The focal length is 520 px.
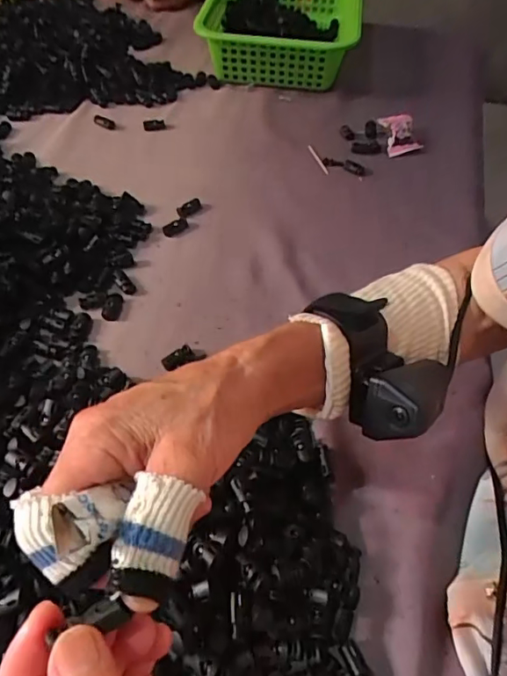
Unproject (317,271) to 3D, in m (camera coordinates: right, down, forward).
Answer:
(0.066, -0.068, 0.529)

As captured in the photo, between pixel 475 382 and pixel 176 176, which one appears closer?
pixel 475 382

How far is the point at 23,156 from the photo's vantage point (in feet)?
2.00

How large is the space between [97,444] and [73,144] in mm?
535

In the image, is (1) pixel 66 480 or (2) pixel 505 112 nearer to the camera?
(1) pixel 66 480

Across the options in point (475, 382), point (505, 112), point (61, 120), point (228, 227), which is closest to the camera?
point (475, 382)

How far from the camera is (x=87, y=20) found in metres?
0.78

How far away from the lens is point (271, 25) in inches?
31.00

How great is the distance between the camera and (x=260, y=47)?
2.218 feet

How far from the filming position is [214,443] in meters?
0.21

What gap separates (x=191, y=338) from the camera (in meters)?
0.47

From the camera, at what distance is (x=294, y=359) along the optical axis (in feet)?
0.86

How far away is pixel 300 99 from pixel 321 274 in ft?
1.11

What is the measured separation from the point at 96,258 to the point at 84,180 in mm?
135

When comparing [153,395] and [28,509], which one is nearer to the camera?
[28,509]

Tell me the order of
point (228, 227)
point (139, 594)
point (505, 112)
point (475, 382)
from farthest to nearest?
point (505, 112) → point (228, 227) → point (475, 382) → point (139, 594)

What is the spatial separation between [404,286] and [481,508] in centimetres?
17.1

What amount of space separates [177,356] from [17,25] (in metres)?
0.56

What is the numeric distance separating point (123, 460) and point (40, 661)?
0.07m

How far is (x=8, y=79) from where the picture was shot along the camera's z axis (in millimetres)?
682

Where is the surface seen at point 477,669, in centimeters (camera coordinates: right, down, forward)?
(13.3, 19.7, 31.2)

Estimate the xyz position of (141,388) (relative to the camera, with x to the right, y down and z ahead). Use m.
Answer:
(-0.048, 0.022, 0.221)

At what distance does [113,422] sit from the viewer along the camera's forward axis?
0.675ft
